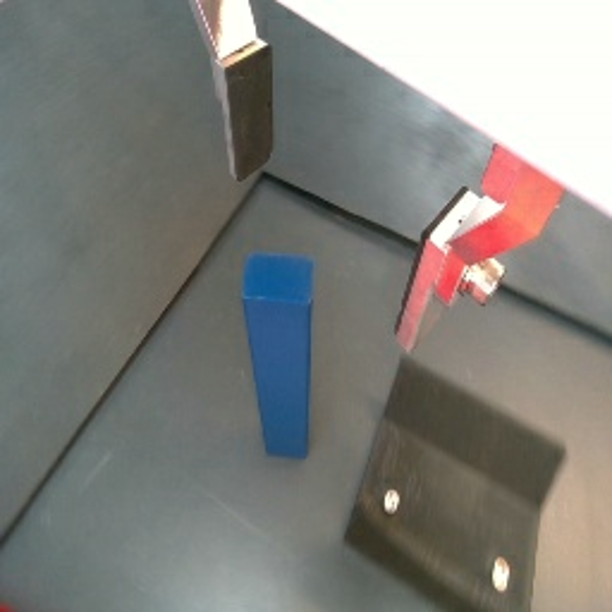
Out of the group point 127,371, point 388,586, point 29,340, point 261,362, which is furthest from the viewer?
point 127,371

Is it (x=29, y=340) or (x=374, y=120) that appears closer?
(x=29, y=340)

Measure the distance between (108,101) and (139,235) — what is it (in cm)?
8.9

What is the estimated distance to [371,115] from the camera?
38.6cm

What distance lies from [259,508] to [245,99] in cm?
22.3

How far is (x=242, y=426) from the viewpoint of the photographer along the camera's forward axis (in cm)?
30.2

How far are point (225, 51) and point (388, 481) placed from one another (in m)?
0.240

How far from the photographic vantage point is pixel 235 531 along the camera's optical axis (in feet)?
0.872

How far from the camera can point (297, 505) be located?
0.899ft

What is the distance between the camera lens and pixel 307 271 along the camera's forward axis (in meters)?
0.177

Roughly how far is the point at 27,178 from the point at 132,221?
78mm

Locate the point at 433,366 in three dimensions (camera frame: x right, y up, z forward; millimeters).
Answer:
(118, -38, 326)

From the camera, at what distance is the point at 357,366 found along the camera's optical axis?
32.6 cm

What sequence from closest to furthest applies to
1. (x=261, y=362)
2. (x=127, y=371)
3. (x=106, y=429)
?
(x=261, y=362) < (x=106, y=429) < (x=127, y=371)

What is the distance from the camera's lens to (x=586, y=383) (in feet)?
1.038

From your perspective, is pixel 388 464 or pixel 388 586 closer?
pixel 388 586

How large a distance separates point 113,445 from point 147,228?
0.470ft

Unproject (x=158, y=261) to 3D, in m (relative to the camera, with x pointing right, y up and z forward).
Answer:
(-0.129, 0.032, 0.344)

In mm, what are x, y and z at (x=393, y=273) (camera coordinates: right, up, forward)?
(94, 26, 373)

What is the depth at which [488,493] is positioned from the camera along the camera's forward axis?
0.885ft

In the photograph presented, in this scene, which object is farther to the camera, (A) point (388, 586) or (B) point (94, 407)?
(B) point (94, 407)

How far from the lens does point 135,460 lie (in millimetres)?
289

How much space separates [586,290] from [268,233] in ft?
0.991
